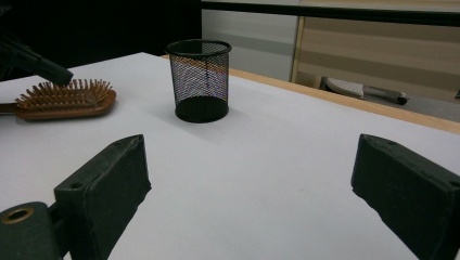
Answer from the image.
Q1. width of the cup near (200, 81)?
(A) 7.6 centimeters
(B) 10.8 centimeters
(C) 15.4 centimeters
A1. A

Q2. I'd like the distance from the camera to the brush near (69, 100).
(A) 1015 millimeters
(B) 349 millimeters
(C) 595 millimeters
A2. B

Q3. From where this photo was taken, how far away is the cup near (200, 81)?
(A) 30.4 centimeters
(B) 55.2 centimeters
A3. A

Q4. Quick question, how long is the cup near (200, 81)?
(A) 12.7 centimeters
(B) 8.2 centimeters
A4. A

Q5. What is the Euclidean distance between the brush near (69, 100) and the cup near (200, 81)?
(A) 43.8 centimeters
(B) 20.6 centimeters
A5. B

